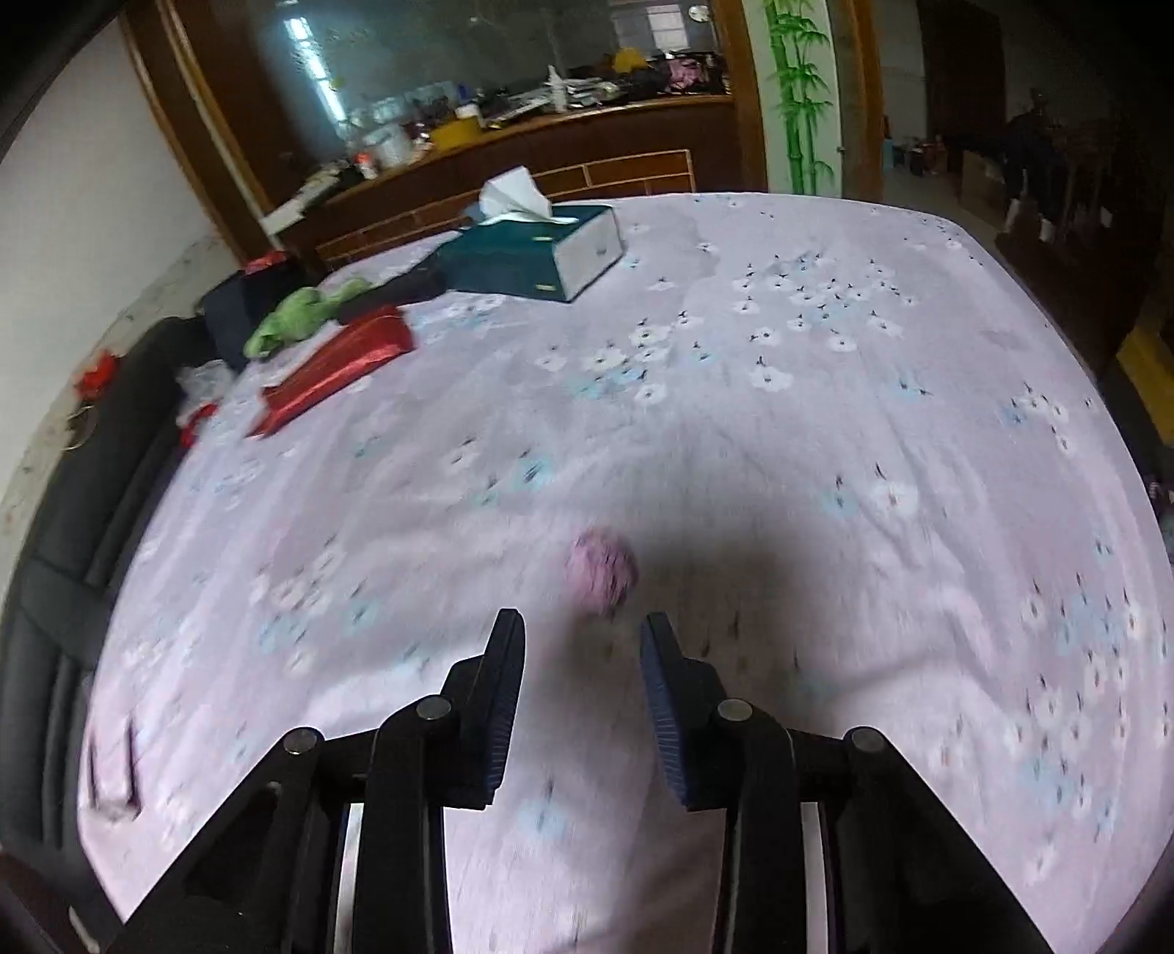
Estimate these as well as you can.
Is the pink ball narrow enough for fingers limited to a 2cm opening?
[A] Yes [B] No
[B]
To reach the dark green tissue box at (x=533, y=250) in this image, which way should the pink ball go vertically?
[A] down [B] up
[B]
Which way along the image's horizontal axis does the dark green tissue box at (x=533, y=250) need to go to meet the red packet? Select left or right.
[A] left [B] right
[A]
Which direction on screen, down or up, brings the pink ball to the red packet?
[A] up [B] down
[A]
